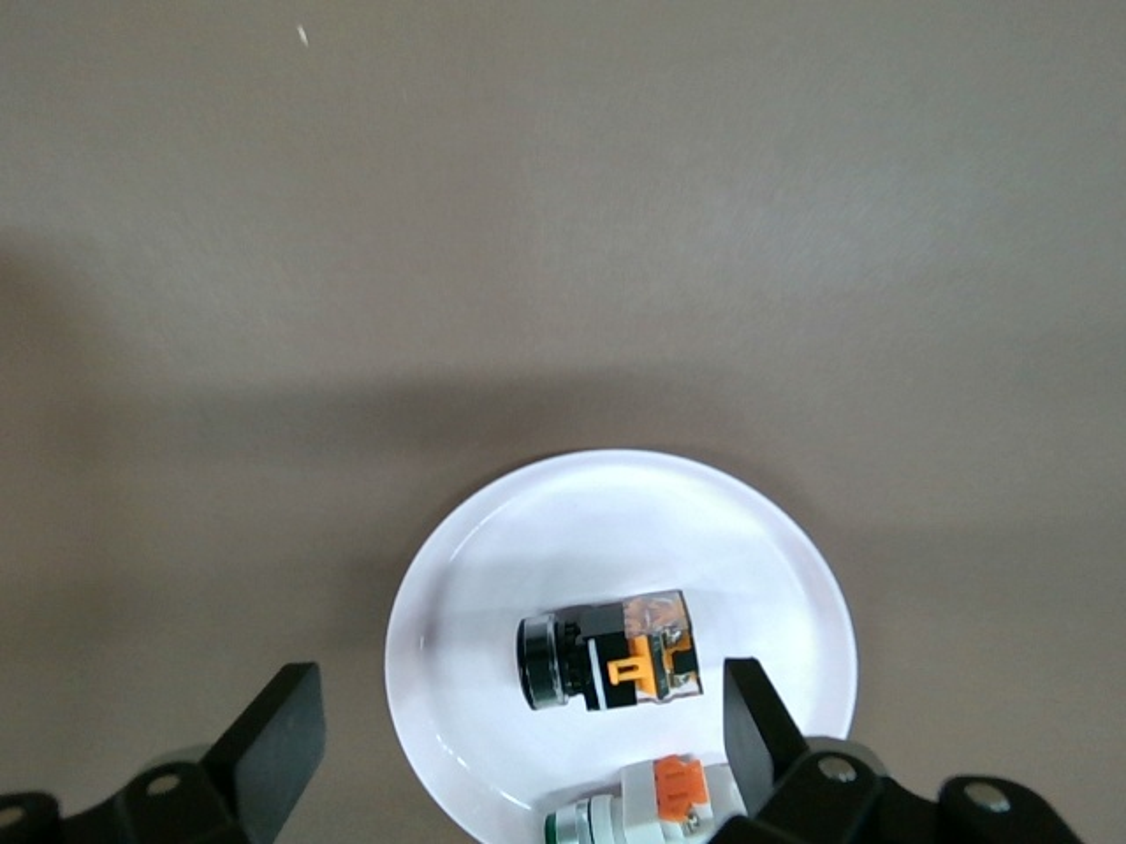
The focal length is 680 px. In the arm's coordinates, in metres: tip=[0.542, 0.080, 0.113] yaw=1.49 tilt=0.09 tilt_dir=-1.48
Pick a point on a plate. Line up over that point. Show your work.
Plate: at (528, 545)
Spot straight below the gripper: (561, 537)
Gap right in the picture ≈ -0.014 m
Gap up in the picture ≈ -0.004 m
Picture right, in the arm's axes = (cos(yaw), sin(yaw)) = (cos(1.49), sin(1.49)) = (0.081, 0.997)
Picture up, in the arm's axes = (-sin(yaw), cos(yaw)) = (-0.997, 0.081)
Move = gap right × picture right + gap up × picture up = -0.014 × (0.081, 0.997) + (-0.004) × (-0.997, 0.081) = (0.003, -0.014) m
Target = tip + move = (0.542, 0.080) + (0.003, -0.014) = (0.545, 0.066) m
Distance to move = √(0.003² + (-0.014)²) = 0.014 m
Lined up already (within 0.02 m)? 0.014 < 0.02, so yes
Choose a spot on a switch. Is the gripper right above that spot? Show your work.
Switch: at (607, 660)
Spot straight below the gripper: (561, 537)
Gap right in the picture ≈ 0.018 m
Gap up in the picture ≈ -0.038 m
Picture right, in the arm's axes = (cos(yaw), sin(yaw)) = (cos(1.49), sin(1.49)) = (0.081, 0.997)
Picture up, in the arm's axes = (-sin(yaw), cos(yaw)) = (-0.997, 0.081)
Move = gap right × picture right + gap up × picture up = 0.018 × (0.081, 0.997) + (-0.038) × (-0.997, 0.081) = (0.039, 0.015) m
Target = tip + move = (0.542, 0.080) + (0.039, 0.015) = (0.581, 0.095) m
Distance to move = √(0.039² + 0.015²) = 0.042 m
Lined up (within 0.02 m)? 0.042 ≥ 0.02, so no
